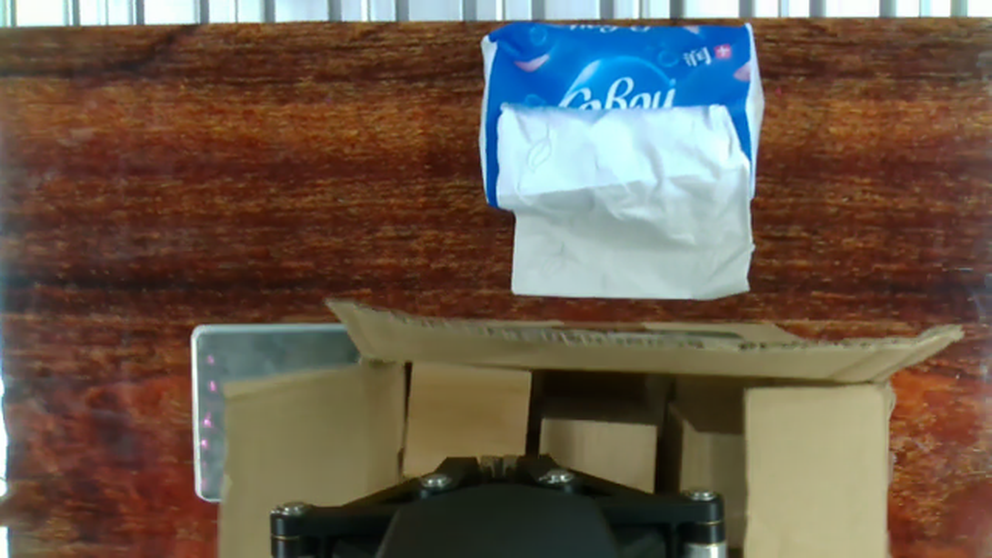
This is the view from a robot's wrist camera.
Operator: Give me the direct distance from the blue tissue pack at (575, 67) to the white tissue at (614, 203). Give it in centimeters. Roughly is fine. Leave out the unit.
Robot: 7
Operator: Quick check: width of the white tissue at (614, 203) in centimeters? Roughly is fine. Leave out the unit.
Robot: 13
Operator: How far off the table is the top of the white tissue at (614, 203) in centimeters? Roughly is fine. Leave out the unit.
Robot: 6
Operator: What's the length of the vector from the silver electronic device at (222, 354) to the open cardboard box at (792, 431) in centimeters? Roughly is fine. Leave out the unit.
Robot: 31
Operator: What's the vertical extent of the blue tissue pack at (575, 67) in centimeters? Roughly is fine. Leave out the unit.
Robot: 5
